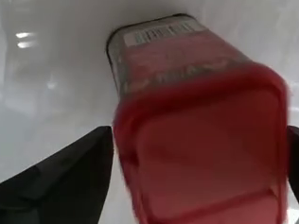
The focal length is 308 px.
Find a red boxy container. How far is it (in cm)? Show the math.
Position in the image: (189, 117)
Opposite edges: (114, 142), (286, 128)
Apparent size = sqrt((286 - 114)^2 + (142 - 128)^2) = 173 px
Physical size ≈ 4.9 cm
Depth = focal length * physical size / apparent size = 308 * 4.9 / 173 = 8.7 cm
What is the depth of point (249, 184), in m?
0.095
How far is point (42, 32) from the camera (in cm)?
14.3
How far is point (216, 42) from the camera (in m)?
0.105
